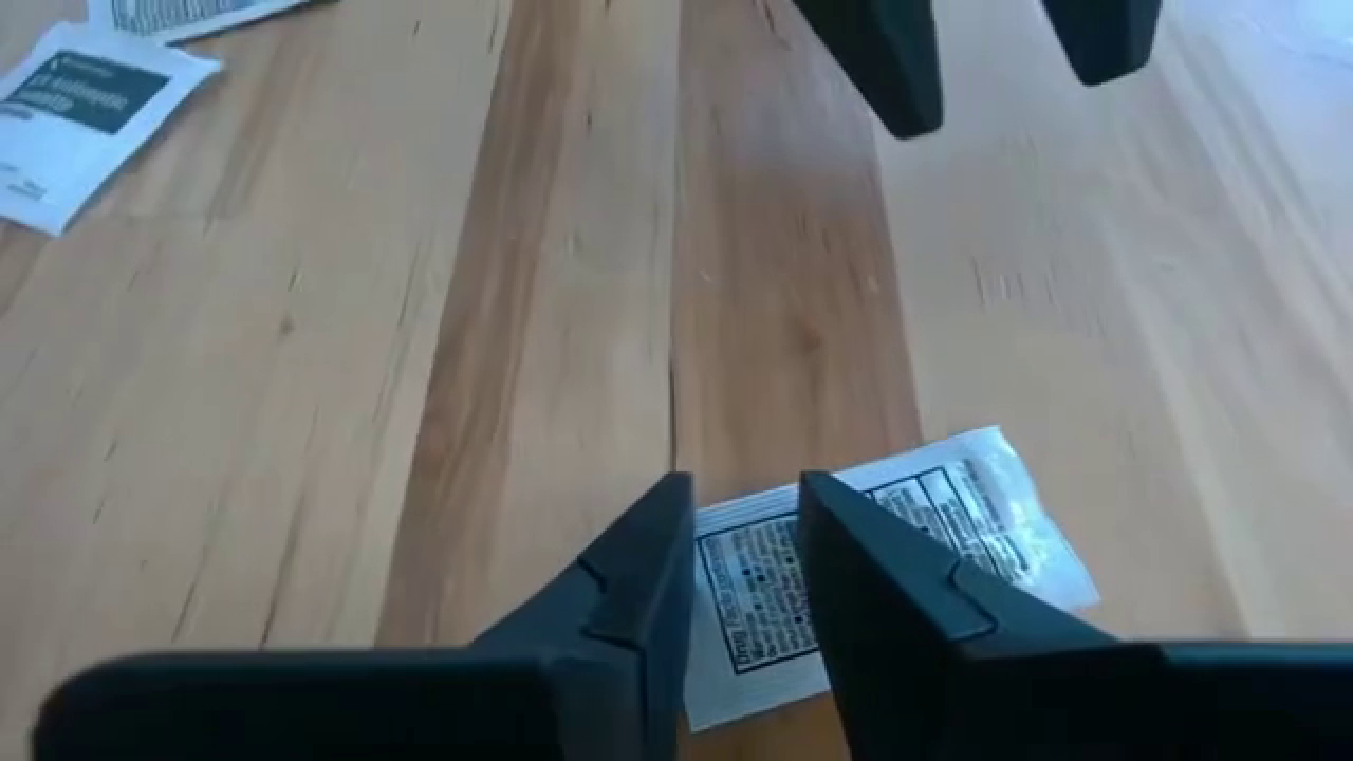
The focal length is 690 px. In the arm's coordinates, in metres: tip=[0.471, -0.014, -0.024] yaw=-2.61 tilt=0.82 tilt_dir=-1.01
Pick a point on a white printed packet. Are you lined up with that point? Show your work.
White printed packet: at (956, 485)
Where the gripper would land, going straight down: (751, 516)
Error right in the image ≈ 0.035 m
Error up in the image ≈ 0.005 m
Image right, in the arm's axes = (cos(yaw), sin(yaw)) = (cos(-2.61), sin(-2.61)) = (-0.862, -0.507)
Image up, in the arm's axes = (-sin(yaw), cos(yaw)) = (0.507, -0.862)
Move = error right · image right + error up · image up = 0.035 · (-0.862, -0.507) + 0.005 · (0.507, -0.862) = (-0.028, -0.022) m
New position = tip + move = (0.471, -0.014) + (-0.028, -0.022) = (0.443, -0.036) m
Length of the move = √((-0.028)² + (-0.022)²) = 0.036 m
Lined up (within 0.02 m)? 0.036 ≥ 0.02, so no
